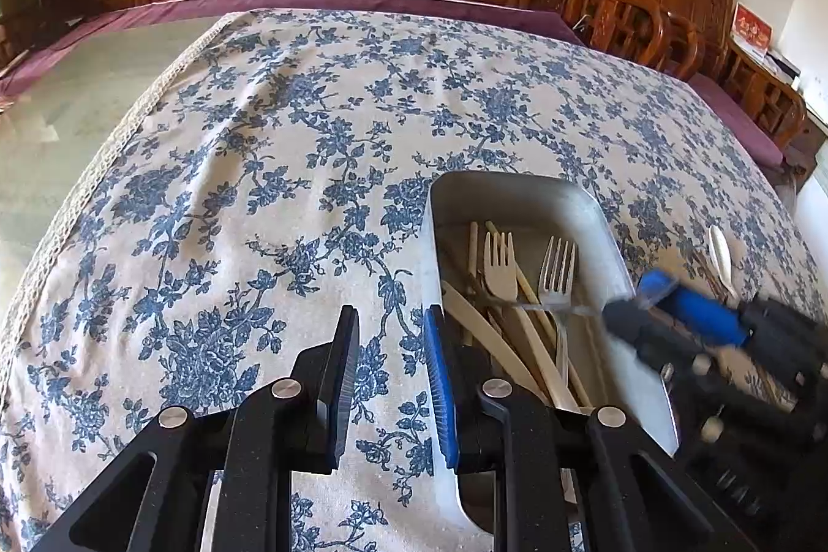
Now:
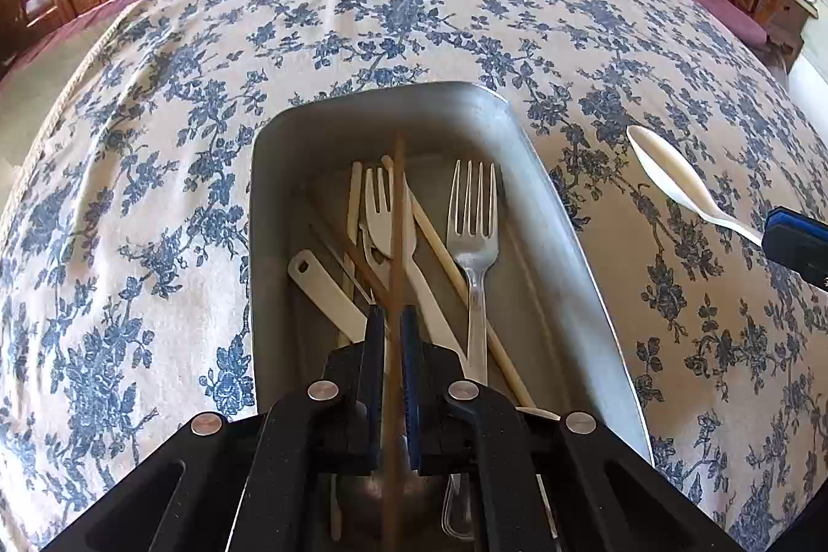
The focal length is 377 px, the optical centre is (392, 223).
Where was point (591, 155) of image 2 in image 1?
[633, 249]
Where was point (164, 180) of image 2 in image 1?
[296, 194]
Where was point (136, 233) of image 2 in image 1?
[267, 233]
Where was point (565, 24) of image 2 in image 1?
[622, 138]
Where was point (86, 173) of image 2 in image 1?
[204, 163]
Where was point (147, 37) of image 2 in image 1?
[257, 53]
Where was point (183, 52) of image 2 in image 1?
[301, 81]
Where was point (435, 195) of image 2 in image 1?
[528, 258]
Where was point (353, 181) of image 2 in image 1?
[471, 236]
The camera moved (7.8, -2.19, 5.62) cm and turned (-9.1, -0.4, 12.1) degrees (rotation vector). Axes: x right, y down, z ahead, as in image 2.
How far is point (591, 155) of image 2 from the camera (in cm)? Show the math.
In image 1: (633, 249)
Lens distortion: too large to triangulate
Estimated depth ≈ 22.0 cm
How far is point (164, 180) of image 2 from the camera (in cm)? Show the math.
In image 1: (296, 194)
Lens distortion: too large to triangulate
Estimated depth ≈ 22.6 cm
